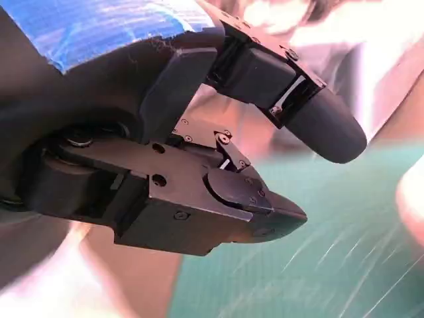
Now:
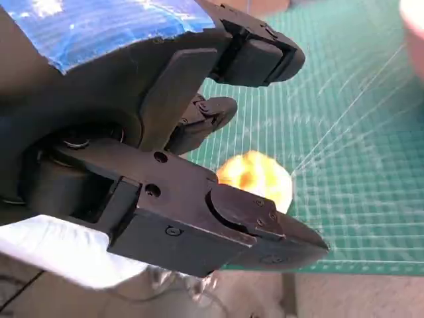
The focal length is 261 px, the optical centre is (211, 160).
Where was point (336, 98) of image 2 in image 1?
[327, 279]
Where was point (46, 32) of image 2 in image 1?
moved
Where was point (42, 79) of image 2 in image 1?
on the gripper
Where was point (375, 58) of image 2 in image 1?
[361, 236]
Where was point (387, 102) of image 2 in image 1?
[383, 295]
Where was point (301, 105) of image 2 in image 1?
[289, 282]
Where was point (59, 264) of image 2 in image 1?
out of view
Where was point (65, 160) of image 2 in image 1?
on the gripper
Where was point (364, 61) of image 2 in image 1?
[349, 237]
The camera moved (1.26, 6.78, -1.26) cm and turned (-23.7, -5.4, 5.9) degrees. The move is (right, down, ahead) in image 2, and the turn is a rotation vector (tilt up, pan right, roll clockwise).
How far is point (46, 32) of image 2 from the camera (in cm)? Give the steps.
In image 1: it moved, so can't triangulate
Depth ≈ 5.1 cm
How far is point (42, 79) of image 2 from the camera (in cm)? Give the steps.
In image 1: it moves with the camera, so can't triangulate
Depth ≈ 4.9 cm
